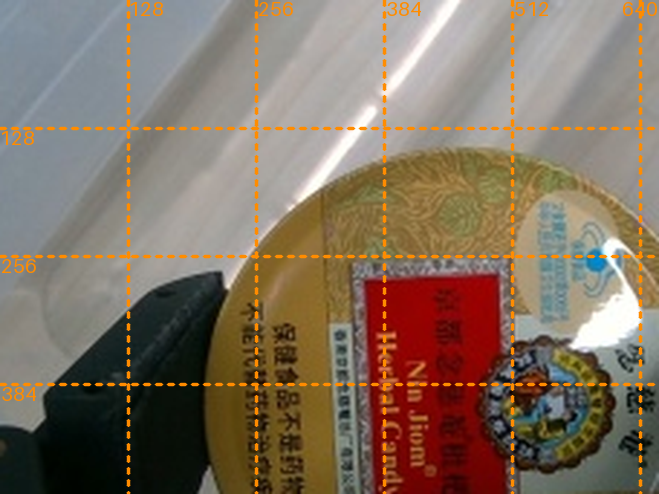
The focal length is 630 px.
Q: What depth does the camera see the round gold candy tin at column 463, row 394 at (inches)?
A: 3.0
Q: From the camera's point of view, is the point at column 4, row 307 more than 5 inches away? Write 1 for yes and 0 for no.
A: 1
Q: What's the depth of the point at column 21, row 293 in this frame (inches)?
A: 10.5
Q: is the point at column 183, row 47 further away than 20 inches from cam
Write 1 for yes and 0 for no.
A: 0
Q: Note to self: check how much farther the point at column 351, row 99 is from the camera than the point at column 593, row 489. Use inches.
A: 7.4
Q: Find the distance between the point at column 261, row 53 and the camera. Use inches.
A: 10.6
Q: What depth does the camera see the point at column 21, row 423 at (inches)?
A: 10.1
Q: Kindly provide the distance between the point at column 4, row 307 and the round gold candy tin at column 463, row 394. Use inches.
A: 9.4
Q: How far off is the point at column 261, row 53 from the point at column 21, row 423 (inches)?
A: 6.9
